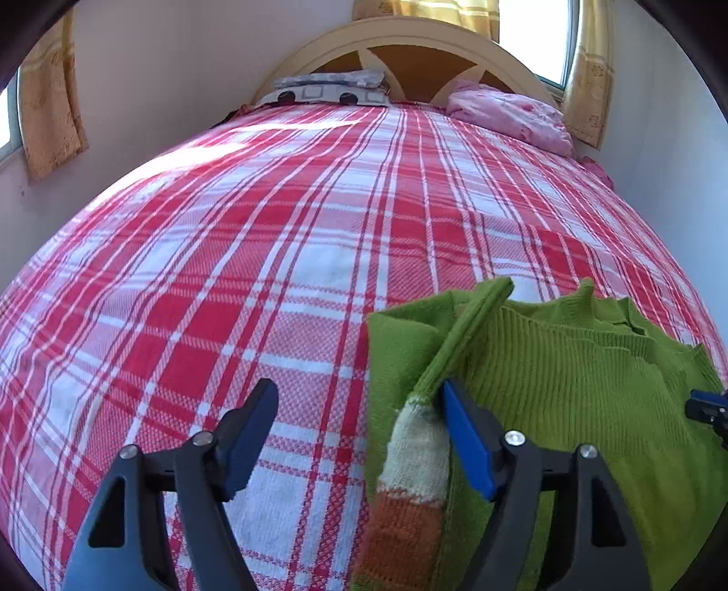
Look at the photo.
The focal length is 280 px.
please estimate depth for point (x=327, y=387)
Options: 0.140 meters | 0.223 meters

0.140 meters

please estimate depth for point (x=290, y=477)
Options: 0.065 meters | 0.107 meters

0.107 meters

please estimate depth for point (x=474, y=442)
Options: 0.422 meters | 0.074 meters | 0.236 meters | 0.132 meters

0.074 meters

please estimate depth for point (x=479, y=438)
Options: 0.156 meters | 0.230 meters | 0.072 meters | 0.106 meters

0.072 meters

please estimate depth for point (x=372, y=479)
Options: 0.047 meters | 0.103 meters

0.103 meters

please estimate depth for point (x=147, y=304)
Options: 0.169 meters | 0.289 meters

0.169 meters

